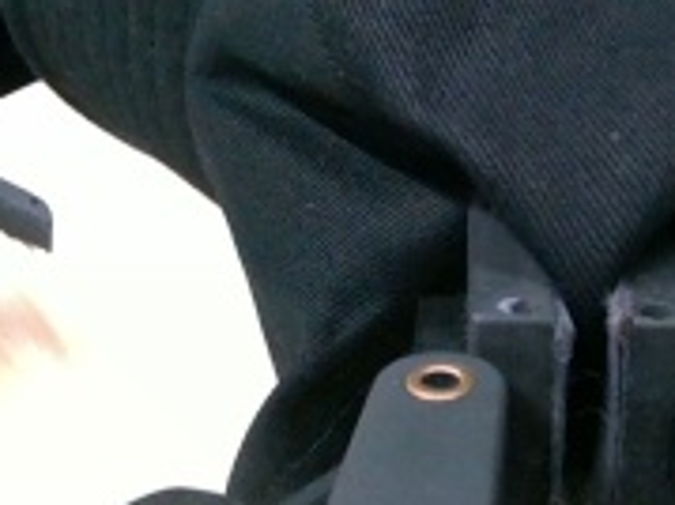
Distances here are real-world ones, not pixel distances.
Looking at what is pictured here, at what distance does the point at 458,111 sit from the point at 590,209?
17 millimetres

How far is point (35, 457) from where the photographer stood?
14.76 inches

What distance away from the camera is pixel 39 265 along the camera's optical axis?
48.0 cm

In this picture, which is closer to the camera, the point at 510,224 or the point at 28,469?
the point at 510,224

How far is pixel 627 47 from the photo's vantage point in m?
0.078

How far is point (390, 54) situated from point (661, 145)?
29 mm

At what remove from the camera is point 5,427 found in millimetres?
393

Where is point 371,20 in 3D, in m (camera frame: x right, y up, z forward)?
(0.004, 0.023, 0.082)

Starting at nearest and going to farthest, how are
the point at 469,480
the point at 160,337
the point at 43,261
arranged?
the point at 469,480, the point at 160,337, the point at 43,261

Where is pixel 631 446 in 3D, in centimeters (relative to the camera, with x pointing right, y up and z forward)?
(2.8, -1.9, 7.6)

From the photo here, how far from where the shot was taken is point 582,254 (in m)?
0.079

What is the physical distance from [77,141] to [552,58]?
0.537 metres

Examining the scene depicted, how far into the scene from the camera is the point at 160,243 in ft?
1.521

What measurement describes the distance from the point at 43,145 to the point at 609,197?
1.828 feet

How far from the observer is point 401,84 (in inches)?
3.23

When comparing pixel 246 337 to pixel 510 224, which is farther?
pixel 246 337

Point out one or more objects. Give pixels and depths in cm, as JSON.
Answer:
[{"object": "hat", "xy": [620, 35], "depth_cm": 7.9}]

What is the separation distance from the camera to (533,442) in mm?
79
